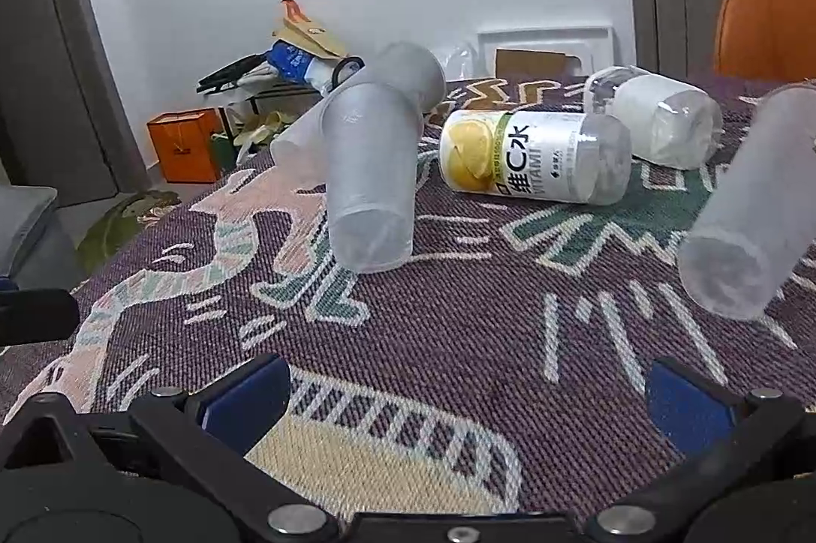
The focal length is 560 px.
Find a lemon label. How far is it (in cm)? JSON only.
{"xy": [504, 154], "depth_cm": 37.1}
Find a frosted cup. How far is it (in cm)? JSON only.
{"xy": [799, 157], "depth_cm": 26.8}
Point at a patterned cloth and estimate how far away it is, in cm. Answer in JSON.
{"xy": [478, 377], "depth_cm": 26.0}
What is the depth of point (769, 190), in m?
0.260
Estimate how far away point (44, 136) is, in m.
2.437
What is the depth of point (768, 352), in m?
0.235
